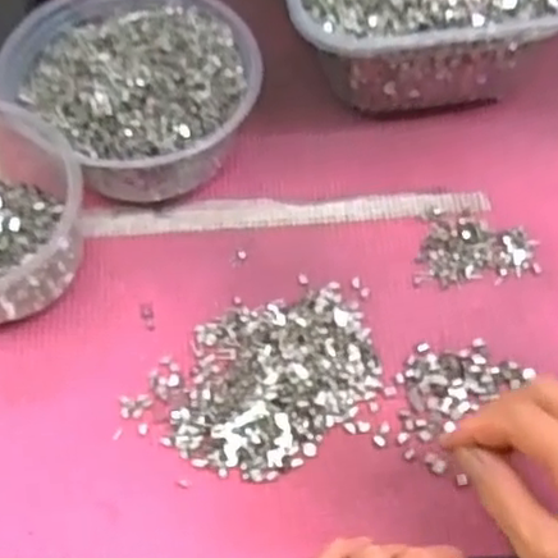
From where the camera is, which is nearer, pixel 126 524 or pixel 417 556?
pixel 417 556

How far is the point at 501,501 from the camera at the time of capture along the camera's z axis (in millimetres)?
320

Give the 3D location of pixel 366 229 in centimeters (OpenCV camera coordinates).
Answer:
(5.1, -2.7, 48.8)

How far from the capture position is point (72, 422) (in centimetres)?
42.7

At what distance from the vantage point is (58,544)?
39.3 centimetres

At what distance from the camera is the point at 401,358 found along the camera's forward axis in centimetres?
43.9

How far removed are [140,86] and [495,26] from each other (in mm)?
195

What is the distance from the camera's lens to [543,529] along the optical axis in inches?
11.96

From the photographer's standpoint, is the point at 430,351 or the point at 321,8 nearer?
the point at 430,351

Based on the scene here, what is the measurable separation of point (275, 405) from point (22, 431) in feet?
0.423

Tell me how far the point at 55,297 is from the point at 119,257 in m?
0.045

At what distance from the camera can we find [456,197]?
50.1 centimetres

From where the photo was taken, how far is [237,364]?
0.440 meters

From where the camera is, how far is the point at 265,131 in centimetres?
52.5

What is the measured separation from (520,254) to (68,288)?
0.252 m

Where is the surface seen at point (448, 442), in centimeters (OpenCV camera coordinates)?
(7.4, 7.0, 34.8)

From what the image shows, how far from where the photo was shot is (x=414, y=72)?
493mm

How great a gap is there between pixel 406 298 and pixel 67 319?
0.185 meters

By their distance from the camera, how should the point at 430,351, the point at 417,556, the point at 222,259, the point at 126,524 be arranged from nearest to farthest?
1. the point at 417,556
2. the point at 126,524
3. the point at 430,351
4. the point at 222,259

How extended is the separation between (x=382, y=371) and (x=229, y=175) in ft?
0.513

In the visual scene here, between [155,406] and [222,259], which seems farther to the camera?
[222,259]

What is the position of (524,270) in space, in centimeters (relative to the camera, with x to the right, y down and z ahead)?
(13.9, -0.5, 46.8)

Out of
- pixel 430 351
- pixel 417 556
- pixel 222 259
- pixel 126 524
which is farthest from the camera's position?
pixel 222 259
